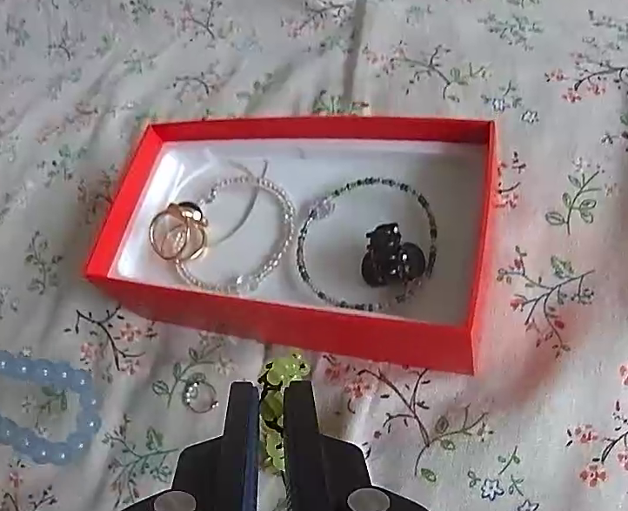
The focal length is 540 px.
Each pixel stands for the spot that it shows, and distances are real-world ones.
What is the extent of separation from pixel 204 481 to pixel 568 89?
28.8cm

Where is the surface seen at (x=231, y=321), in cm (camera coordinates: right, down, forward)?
(-3.8, 3.0, 24.4)

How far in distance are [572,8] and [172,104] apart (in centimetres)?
30.7

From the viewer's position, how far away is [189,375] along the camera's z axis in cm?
26.5

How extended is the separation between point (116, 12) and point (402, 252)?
0.418m

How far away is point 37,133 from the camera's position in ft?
1.310

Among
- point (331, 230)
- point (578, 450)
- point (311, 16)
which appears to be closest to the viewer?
point (578, 450)

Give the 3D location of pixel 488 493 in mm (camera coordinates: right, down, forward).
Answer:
(72, 95, 194)

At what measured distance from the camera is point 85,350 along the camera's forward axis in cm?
28.3

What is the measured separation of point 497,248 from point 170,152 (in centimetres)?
17.8

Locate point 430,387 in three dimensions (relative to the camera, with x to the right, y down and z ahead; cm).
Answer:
(5.1, 5.7, 22.5)

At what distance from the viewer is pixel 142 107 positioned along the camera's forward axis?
38.0 cm

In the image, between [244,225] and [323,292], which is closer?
[323,292]

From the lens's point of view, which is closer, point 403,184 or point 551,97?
point 403,184

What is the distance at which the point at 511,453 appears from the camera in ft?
0.649

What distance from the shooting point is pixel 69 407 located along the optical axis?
26.9 cm

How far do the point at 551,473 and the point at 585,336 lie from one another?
6.0 centimetres

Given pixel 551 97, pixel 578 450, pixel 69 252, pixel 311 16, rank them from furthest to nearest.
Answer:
pixel 311 16 > pixel 69 252 > pixel 551 97 > pixel 578 450

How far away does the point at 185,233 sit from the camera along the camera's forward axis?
0.253 m

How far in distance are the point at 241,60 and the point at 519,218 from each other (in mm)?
245

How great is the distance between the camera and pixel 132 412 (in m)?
0.260

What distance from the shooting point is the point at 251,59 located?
38.7 centimetres

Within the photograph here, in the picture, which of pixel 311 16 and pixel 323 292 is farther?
pixel 311 16
